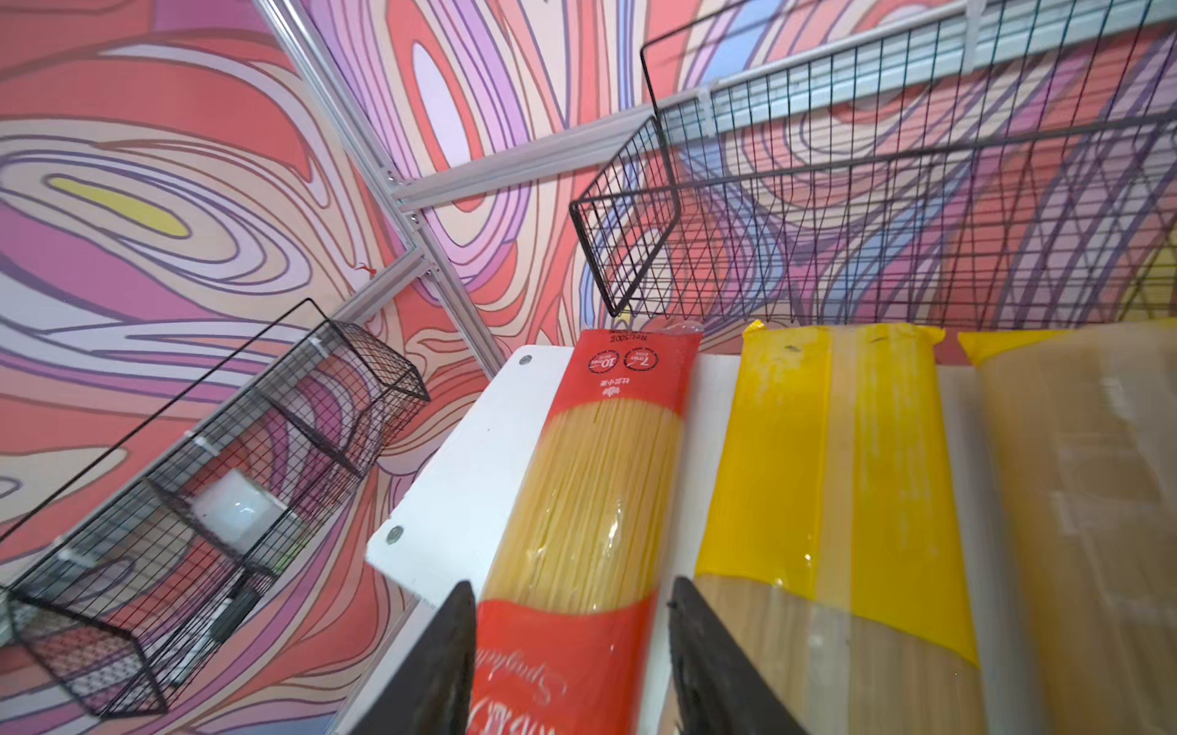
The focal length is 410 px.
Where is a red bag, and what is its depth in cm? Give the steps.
Pixel: (605, 485)
Edge pixels: (509, 519), (664, 546)
Apparent size = sqrt((664 - 509)**2 + (546 - 519)**2) = 157 px
Actual size ~ 7.4 cm
Depth = focal length * actual size / apparent size = 410 * 7.4 / 157 = 19.3 cm
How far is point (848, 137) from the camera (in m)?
0.315
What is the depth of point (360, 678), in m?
0.640
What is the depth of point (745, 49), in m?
0.324
